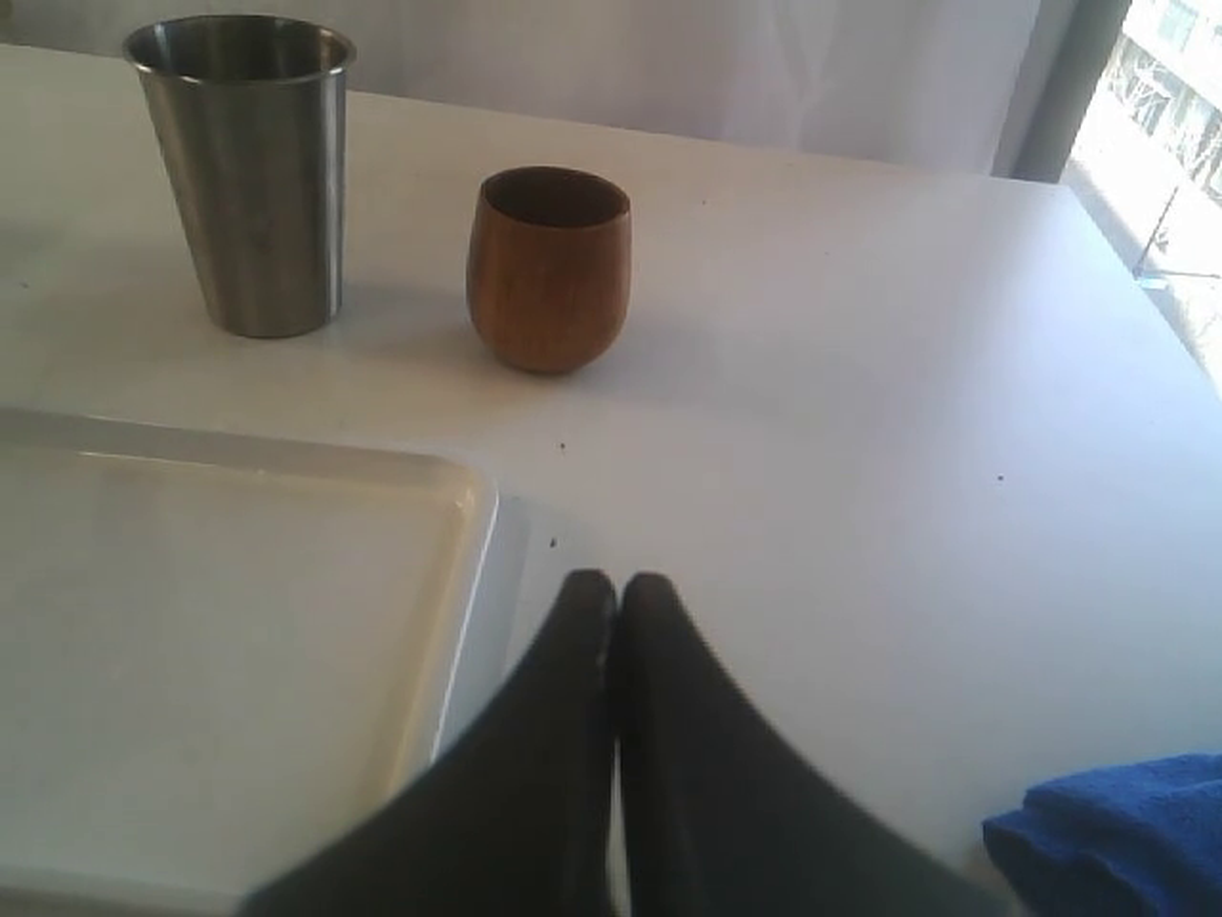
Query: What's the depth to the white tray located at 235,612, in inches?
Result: About 12.3 in
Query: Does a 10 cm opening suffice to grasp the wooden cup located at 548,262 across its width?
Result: Yes
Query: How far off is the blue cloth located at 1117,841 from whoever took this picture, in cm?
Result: About 24.0 cm
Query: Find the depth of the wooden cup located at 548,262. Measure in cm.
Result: About 39.4 cm
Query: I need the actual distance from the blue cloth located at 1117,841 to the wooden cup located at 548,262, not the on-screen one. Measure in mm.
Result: About 277 mm
